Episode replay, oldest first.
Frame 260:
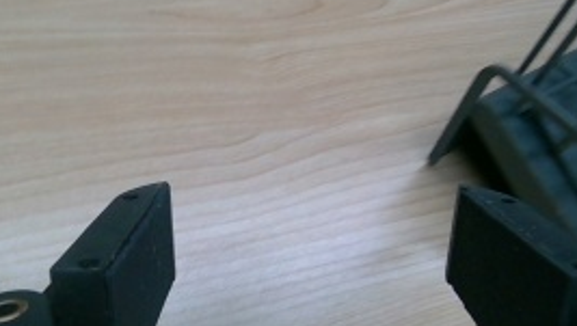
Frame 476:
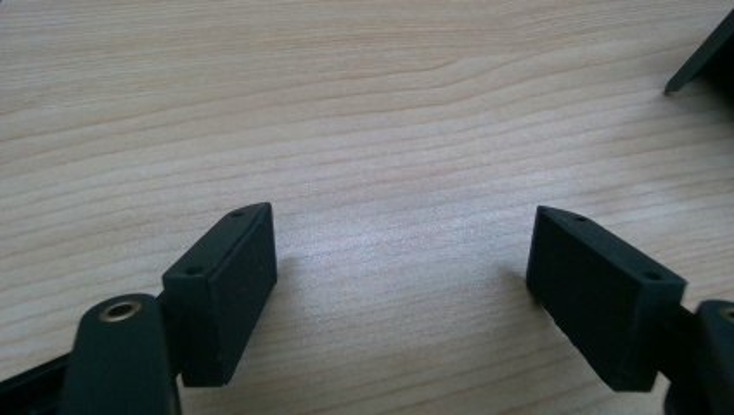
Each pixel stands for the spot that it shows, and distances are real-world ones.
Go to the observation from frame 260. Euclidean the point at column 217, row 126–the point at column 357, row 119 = 0.07 metres
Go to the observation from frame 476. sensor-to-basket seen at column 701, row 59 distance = 0.13 metres
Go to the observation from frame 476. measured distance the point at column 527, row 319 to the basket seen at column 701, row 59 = 0.11 metres
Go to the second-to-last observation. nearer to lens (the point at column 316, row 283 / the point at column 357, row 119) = the point at column 316, row 283
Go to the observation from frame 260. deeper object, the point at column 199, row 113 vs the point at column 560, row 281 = the point at column 199, row 113
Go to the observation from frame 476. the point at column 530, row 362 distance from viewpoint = 0.10 metres
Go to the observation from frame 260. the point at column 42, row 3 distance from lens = 0.25 metres
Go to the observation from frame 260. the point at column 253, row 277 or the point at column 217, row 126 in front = the point at column 253, row 277
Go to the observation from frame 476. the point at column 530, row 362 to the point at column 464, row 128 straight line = 0.08 metres
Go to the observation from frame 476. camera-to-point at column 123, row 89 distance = 0.14 metres
